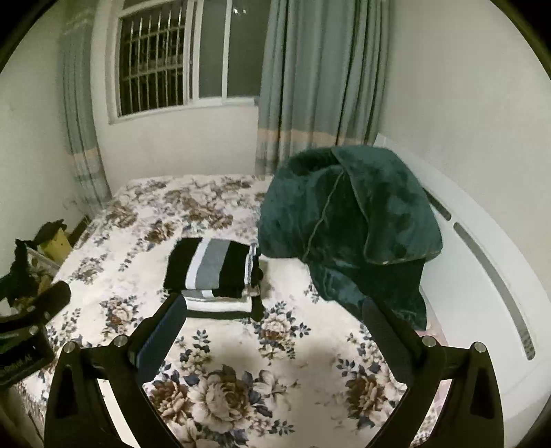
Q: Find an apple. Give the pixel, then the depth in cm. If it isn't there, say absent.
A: absent
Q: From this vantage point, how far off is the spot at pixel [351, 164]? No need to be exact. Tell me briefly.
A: Somewhere near 85 cm.
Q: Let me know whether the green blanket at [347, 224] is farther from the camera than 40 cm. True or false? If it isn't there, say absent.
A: true
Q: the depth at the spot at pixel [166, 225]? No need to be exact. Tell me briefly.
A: It's about 94 cm away.
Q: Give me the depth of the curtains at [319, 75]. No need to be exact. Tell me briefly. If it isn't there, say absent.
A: That's 105 cm.
